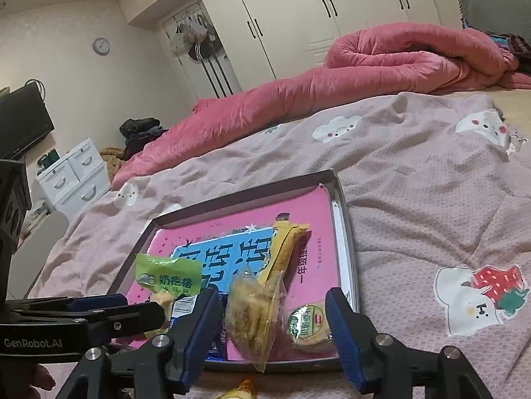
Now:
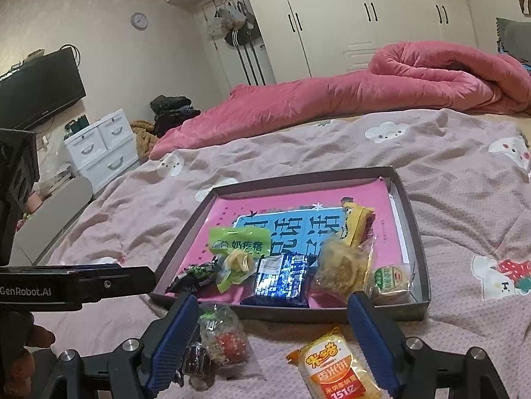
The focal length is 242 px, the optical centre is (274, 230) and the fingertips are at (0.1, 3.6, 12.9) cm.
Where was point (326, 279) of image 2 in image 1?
[229, 327]
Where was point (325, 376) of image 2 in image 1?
out of view
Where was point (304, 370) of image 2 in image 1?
out of view
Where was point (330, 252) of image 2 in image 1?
[232, 294]
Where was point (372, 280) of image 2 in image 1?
[282, 327]
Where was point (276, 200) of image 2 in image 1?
[211, 225]
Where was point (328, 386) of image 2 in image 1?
out of view
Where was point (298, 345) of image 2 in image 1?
[215, 394]
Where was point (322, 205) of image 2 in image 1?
[256, 226]
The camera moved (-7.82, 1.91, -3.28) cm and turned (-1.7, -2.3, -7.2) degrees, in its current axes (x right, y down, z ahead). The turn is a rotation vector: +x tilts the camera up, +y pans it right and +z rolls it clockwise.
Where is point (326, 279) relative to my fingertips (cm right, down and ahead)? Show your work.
In image 1: (229, 327)
Lens distortion: small
With the camera's turn undone = (229, 327) rotated by (1.7, 2.3, 7.2) degrees = (228, 312)
Parallax in x = 228 - 326 = -98 px
Pixels from centre = 228 - 274 = -46 px
Depth = (focal length * move right - pixels from centre * move ahead) / parallax = (242 * (-7.82) - (-46) * (-3.28)) / (-98) = (-1892.44 - 150.88) / (-98) = -2043.32 / (-98) = 20.9 cm
Right of the camera ~ 4.6 cm
Down from the camera ~ 4.3 cm
From the fingertips = (right, down, depth) - fingertips = (4.6, 4.3, 20.9) - (0.1, 3.6, 12.9) = (4.5, 0.7, 8.0) cm
Between the fingers? no
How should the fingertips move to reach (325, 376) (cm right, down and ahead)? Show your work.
In image 1: out of view, so can't triangulate
Estimated depth ~ 14.8 cm
Right of the camera ~ 3.6 cm
Down from the camera ~ 10.4 cm
From the fingertips = (right, down, depth) - fingertips = (3.6, 10.4, 14.8) - (0.1, 3.6, 12.9) = (3.5, 6.8, 1.9) cm
Between the fingers? no
